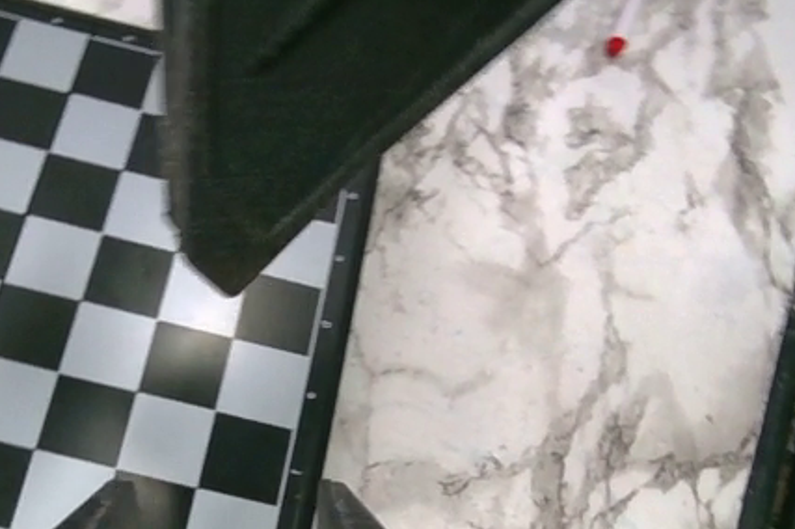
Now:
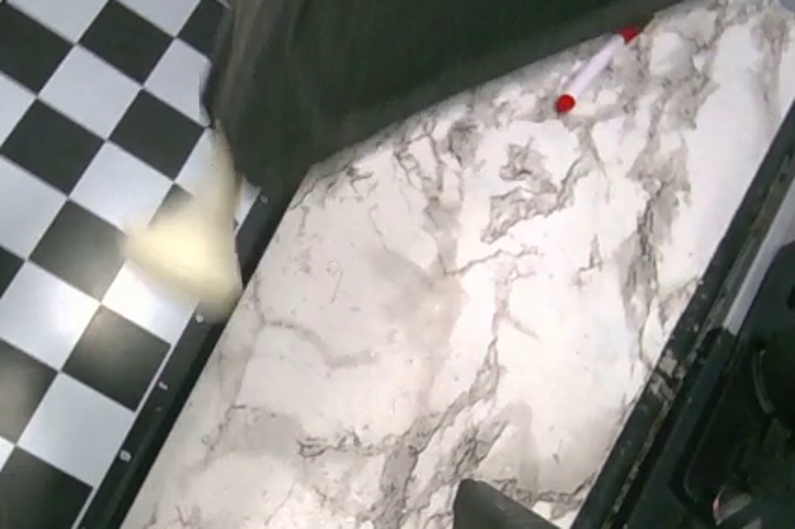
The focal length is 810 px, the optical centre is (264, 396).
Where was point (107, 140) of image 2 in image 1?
[177, 251]
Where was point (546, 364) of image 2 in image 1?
[671, 324]
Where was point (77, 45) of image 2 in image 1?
[124, 170]
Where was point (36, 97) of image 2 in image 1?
[102, 234]
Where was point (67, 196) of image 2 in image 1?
[156, 318]
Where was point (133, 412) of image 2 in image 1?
[275, 506]
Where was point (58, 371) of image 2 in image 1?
[196, 488]
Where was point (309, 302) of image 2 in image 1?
[412, 340]
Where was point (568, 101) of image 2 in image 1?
[618, 42]
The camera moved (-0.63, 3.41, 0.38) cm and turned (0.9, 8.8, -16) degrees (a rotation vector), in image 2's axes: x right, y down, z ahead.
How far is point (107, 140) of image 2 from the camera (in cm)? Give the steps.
In image 1: (177, 251)
Lens distortion: small
With the camera's turn undone = (177, 251) rotated by (-0.9, -8.8, 16) degrees = (93, 224)
Parallax in y = 224 - 140 = 84 px
Pixels from centre = 224 - 396 = -172 px
Depth = (focal length * move down - pixels from centre * move ahead) / parallax = (810 * 3.41 - (-172) * 0.38) / 84 = (2762.1 - (-65.36)) / 84 = 2827.46 / 84 = 33.7 cm
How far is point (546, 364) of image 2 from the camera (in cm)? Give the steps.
In image 1: (671, 324)
Lens distortion: small
With the camera's turn undone = (671, 324) rotated by (-0.9, -8.8, 16) degrees = (529, 432)
Parallax in y = 432 - 364 = 68 px
Pixels from centre = 432 - 396 = 36 px
Depth = (focal length * move down - pixels from centre * move ahead) / parallax = (810 * 3.41 - 36 * 0.38) / 68 = (2762.1 - 13.68) / 68 = 2748.42 / 68 = 40.4 cm
